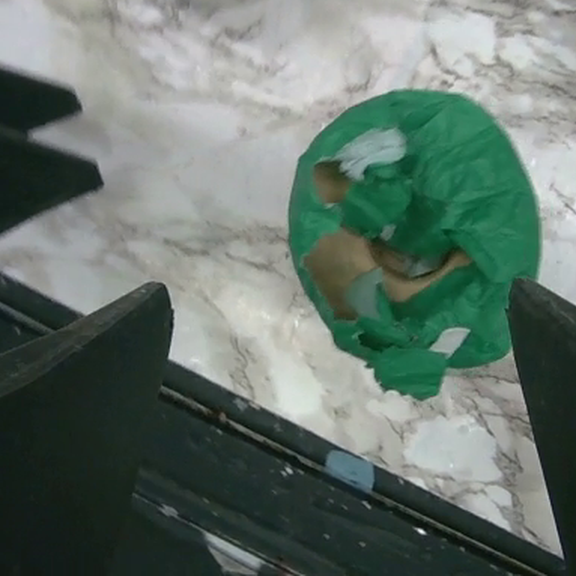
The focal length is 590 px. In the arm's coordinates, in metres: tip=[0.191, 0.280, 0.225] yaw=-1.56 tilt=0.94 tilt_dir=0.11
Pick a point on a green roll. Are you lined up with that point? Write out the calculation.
Green roll: at (412, 211)
Spot straight below the gripper: (371, 282)
Gap right in the picture ≈ 0.016 m
Gap up in the picture ≈ 0.028 m
Picture right, in the arm's axes = (cos(yaw), sin(yaw)) = (cos(-1.56), sin(-1.56)) = (0.011, -1.000)
Picture up, in the arm's axes = (-sin(yaw), cos(yaw)) = (1.000, 0.011)
Move = gap right × picture right + gap up × picture up = 0.016 × (0.011, -1.000) + 0.028 × (1.000, 0.011) = (0.028, -0.016) m
New position = tip + move = (0.191, 0.280) + (0.028, -0.016) = (0.219, 0.264) m
Distance to move = √(0.028² + (-0.016)²) = 0.032 m
Lined up (within 0.02 m)? 0.032 ≥ 0.02, so no
